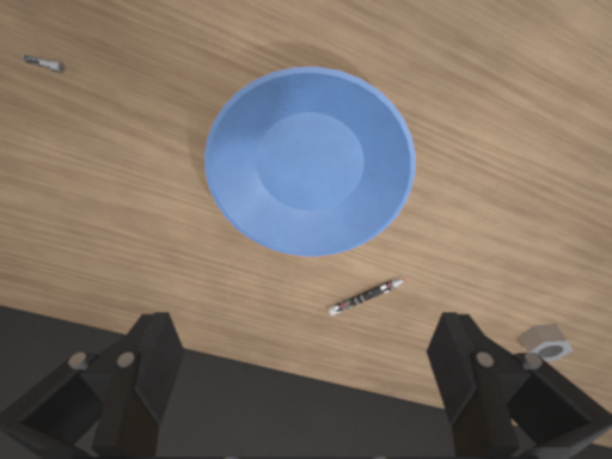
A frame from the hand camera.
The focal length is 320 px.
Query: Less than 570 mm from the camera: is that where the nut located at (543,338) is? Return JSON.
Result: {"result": true}
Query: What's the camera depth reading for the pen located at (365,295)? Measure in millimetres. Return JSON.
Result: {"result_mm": 315}
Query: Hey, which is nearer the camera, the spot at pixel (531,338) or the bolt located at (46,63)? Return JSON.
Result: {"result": "bolt located at (46,63)"}
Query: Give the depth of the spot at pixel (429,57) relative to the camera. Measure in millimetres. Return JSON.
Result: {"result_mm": 191}
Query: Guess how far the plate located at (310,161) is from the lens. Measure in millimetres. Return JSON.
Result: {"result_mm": 231}
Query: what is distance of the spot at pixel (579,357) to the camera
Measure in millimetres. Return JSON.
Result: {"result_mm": 382}
